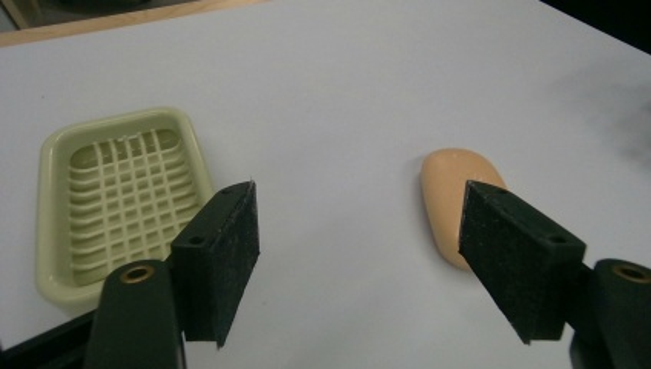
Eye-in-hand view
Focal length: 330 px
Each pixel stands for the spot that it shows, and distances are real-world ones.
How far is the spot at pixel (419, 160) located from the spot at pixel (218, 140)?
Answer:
155 mm.
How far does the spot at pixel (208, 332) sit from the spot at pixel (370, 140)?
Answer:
217 mm.
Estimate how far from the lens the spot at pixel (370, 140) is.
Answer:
267 mm.
